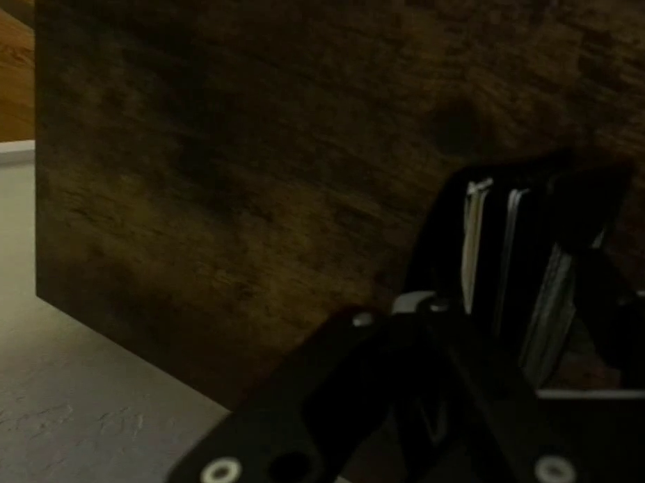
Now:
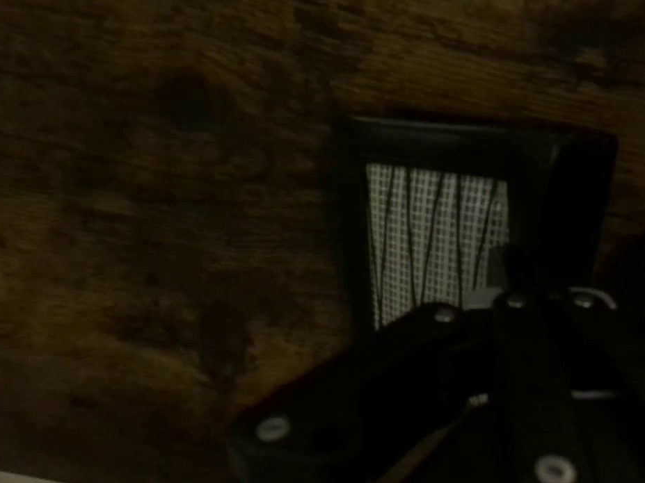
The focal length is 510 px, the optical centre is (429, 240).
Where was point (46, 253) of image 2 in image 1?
[300, 234]
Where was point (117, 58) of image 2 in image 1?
[404, 81]
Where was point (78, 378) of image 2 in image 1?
[295, 344]
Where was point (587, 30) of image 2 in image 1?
out of view
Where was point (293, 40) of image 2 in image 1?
[569, 86]
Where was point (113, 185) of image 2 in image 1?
[369, 189]
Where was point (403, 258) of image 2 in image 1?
hidden
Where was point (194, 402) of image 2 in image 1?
hidden
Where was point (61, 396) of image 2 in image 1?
[277, 355]
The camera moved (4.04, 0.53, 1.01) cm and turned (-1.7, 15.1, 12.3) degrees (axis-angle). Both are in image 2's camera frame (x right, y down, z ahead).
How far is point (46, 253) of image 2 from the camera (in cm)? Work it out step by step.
Same point in image 1: (300, 234)
Lens distortion: small
Without the rotation = (300, 234) rotated by (1.7, -15.1, -12.3) degrees = (144, 264)
Parallax in x = 144 − 46 = 98 px
Pixels from centre = 144 − 429 = -285 px
Depth = (focal length × move right − pixels from centre × move ahead) / parallax = (510 × 4.04 − (-285) × 1.01) / 98 = (2060.4 − (-287.85)) / 98 = 2348.25 / 98 = 24.0 cm
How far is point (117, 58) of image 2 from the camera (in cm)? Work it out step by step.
Same point in image 1: (404, 81)
Lens distortion: small
Without the rotation = (404, 81) rotated by (1.7, -15.1, -12.3) degrees = (226, 79)
Parallax in x = 226 − 117 = 109 px
Pixels from centre = 226 − 429 = -203 px
Depth = (focal length × move right − pixels from centre × move ahead) / parallax = (510 × 4.04 − (-203) × 1.01) / 109 = (2060.4 − (-205.03)) / 109 = 2265.43 / 109 = 20.8 cm
